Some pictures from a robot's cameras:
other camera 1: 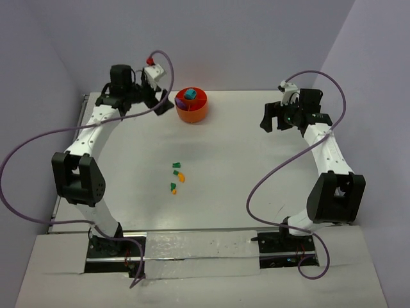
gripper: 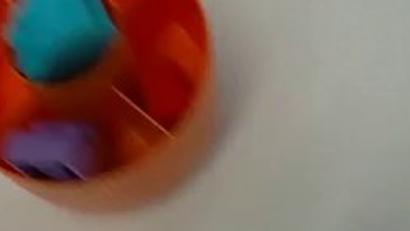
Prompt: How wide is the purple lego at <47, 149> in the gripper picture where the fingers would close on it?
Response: 3 cm.

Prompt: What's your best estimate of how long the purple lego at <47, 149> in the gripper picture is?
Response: 5 cm.

